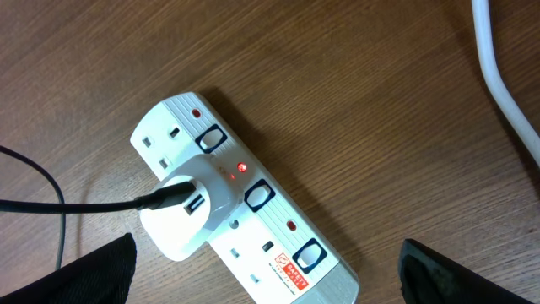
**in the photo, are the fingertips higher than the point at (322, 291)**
Yes.

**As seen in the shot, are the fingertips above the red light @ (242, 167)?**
No.

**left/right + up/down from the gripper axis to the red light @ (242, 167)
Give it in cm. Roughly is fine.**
The gripper should go 2cm to the left and 2cm down.

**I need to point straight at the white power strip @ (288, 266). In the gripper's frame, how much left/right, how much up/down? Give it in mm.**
Shift 14mm to the right and 79mm down.

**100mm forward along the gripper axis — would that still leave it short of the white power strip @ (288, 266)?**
no

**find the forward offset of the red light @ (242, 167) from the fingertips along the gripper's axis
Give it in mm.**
105mm along the approach axis.

